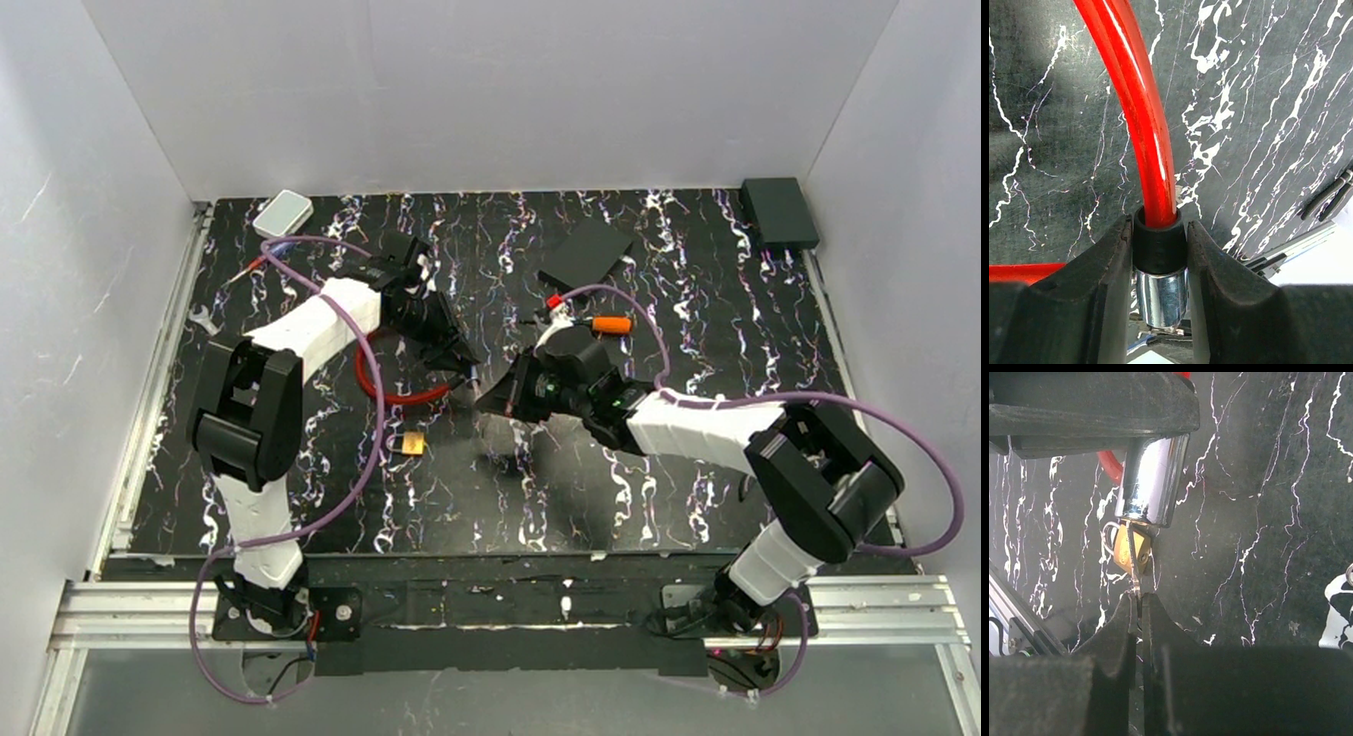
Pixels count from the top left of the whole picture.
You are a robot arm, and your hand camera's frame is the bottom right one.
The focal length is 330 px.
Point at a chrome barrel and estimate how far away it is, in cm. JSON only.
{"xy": [1152, 478], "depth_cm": 13.0}
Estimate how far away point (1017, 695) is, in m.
0.03
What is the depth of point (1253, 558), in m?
0.20
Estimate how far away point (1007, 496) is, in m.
0.49
